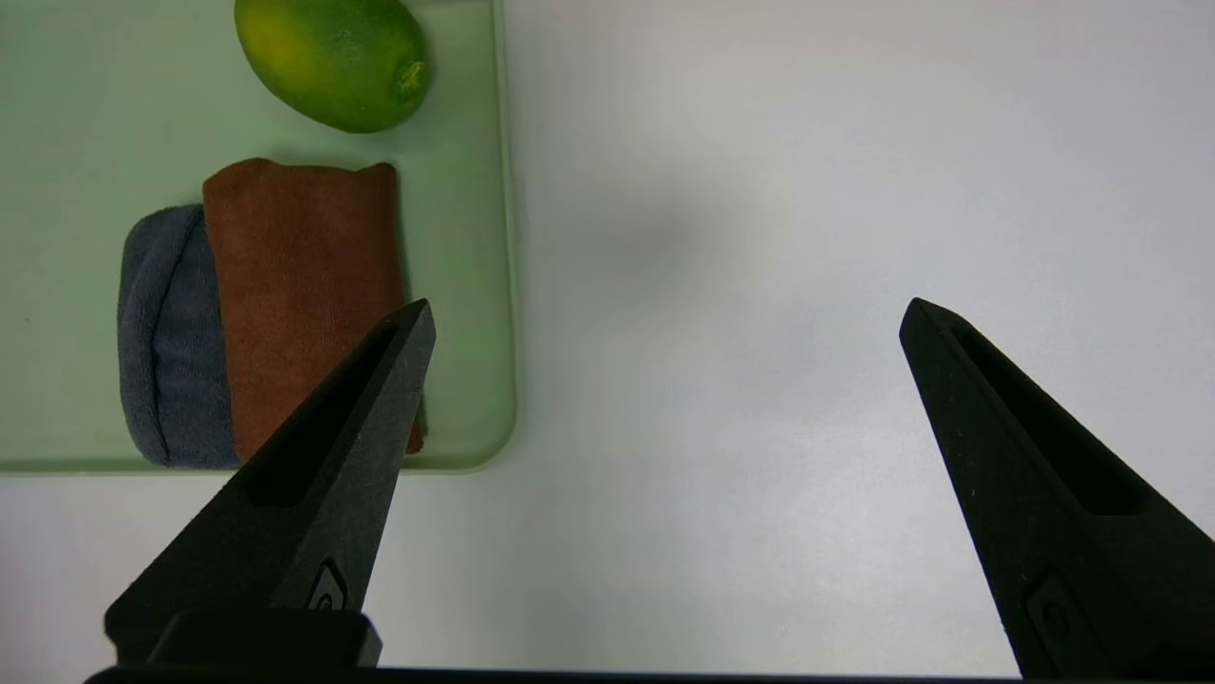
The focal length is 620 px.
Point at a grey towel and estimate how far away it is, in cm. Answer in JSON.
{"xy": [171, 333], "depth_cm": 28.9}
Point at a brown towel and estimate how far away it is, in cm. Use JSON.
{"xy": [301, 219], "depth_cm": 26.4}
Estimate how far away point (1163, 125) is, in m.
0.267
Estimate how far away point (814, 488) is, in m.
0.288
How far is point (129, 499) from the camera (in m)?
0.338
